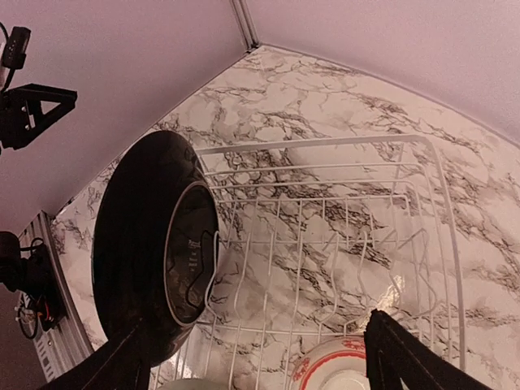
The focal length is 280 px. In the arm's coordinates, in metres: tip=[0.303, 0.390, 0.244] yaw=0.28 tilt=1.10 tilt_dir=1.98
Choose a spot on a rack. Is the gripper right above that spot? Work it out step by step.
Rack: at (336, 231)
Where the gripper would land: (303, 354)
Gap right in the image ≈ 0.053 m
Gap up in the image ≈ 0.150 m
Image right, in the arm's axes = (cos(yaw), sin(yaw)) = (cos(0.28), sin(0.28)) = (0.961, 0.276)
Image up, in the arm's axes = (-sin(yaw), cos(yaw)) = (-0.276, 0.961)
Move = gap right × image right + gap up × image up = 0.053 × (0.961, 0.276) + 0.150 × (-0.276, 0.961) = (0.010, 0.159) m
Goal = tip + move = (0.303, 0.390) + (0.010, 0.159) = (0.313, 0.549) m
Length of the move = √(0.010² + 0.159²) = 0.159 m
Lined up (within 0.02 m)? 0.159 ≥ 0.02, so no
